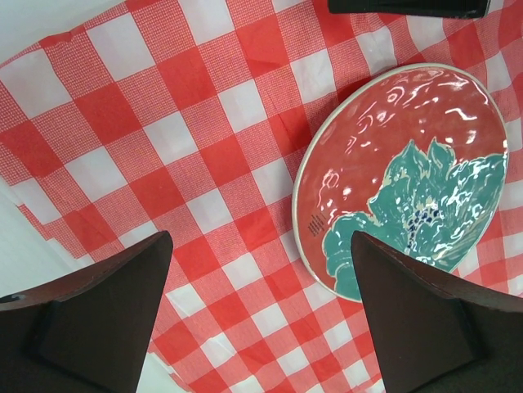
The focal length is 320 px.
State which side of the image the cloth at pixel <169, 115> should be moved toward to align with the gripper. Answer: Right.
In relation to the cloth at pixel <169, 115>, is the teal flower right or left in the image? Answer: Right.
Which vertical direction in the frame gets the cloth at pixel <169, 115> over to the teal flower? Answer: Down.
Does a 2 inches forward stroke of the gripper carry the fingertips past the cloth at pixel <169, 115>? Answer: Nope.
